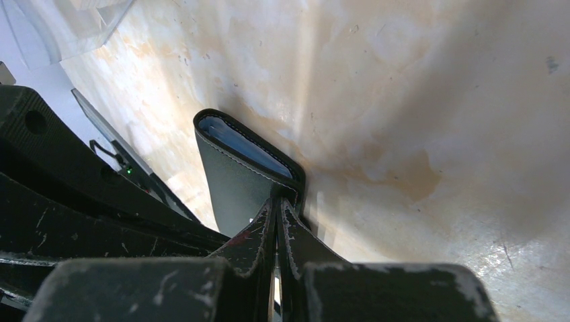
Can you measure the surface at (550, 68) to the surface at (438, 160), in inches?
1.4
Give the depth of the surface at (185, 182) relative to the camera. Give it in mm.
336
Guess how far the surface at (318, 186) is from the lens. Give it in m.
0.138
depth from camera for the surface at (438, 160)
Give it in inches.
3.3
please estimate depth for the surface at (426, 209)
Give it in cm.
9.8
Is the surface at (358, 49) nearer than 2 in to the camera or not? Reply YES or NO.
NO
